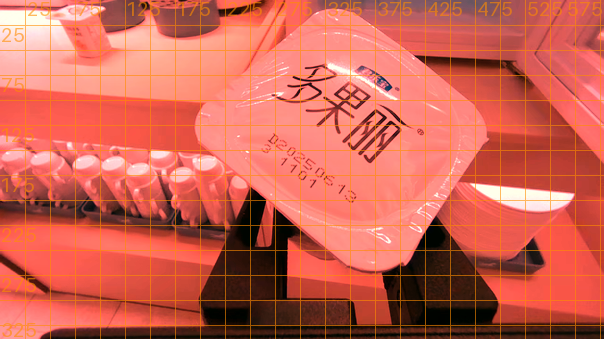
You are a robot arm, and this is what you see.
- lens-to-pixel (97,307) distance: 42.3 in.
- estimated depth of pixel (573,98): 12.8 in.
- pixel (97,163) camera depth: 30.8 in.
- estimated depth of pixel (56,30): 22.3 in.
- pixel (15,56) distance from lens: 19.3 in.
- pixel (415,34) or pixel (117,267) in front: Pixel (415,34).
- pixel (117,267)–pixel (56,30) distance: 24.0 in.
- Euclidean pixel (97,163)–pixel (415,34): 30.9 in.
